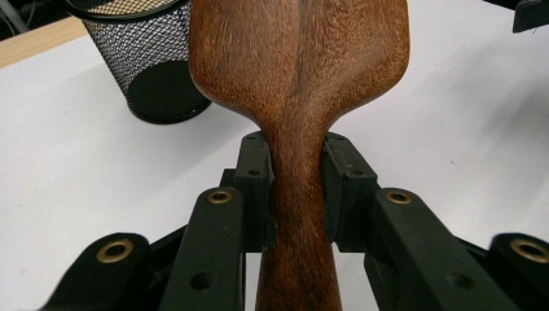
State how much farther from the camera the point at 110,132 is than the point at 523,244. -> Taking the point at 523,244 as the reference, the point at 110,132 is farther away by 182 mm.
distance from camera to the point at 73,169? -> The camera sees the point at 73,169 at a depth of 219 mm.
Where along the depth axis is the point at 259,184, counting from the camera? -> From where the picture was taken, the point at 259,184 is about 76 mm away.
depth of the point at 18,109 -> From the viewpoint of this photo, the point at 18,109 is 254 mm away.
